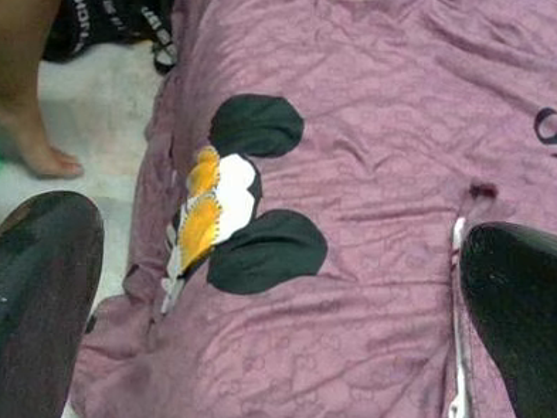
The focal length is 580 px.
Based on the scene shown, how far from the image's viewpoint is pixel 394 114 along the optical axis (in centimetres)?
56.9

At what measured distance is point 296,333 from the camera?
0.405 metres

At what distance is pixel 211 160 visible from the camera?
0.557 m

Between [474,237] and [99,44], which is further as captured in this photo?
[99,44]

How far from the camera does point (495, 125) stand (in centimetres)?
56.6

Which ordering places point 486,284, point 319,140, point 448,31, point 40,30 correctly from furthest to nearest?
1. point 40,30
2. point 448,31
3. point 319,140
4. point 486,284

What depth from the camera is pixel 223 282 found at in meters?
0.446

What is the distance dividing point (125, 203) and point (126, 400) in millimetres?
505

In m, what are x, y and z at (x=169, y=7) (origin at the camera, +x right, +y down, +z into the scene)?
(-0.237, -0.435, 1.218)

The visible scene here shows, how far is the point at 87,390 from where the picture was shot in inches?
27.65

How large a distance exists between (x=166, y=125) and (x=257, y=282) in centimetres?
69.1

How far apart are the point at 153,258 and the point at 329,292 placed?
503 millimetres

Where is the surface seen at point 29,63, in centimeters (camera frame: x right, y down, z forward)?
(-36.5, -21.4, 81.5)

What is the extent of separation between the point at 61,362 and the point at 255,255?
372 mm

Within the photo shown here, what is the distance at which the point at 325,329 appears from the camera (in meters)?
0.407

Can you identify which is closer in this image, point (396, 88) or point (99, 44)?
point (396, 88)

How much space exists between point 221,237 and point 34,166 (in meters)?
0.635

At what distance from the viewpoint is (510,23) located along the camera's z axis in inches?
25.71

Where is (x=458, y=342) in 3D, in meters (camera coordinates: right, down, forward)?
(0.115, 0.086, 0.378)

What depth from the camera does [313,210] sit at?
48.8cm

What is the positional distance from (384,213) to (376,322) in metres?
0.111

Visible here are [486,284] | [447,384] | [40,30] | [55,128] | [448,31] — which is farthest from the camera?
[55,128]

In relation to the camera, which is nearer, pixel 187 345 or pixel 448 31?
pixel 187 345
